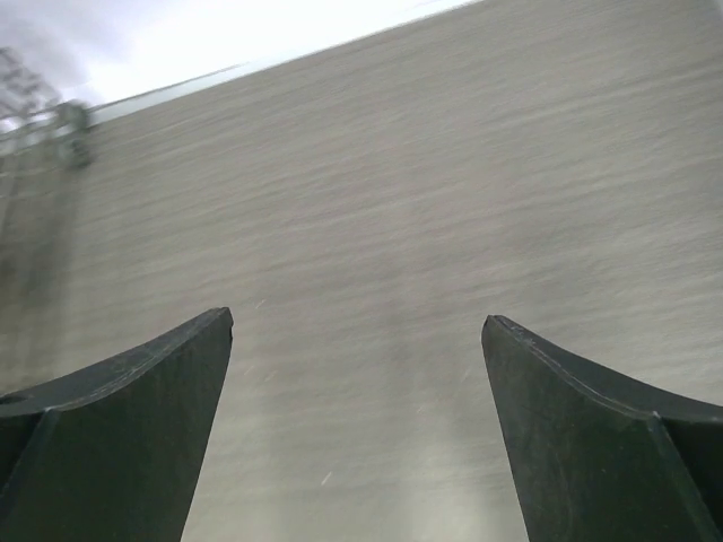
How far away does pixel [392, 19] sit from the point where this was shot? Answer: ~453 mm
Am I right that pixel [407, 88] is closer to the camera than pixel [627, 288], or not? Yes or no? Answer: no
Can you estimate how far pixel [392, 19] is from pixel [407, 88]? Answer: ~93 mm
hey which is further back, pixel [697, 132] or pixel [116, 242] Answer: pixel [116, 242]
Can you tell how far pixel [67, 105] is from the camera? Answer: ~506 mm
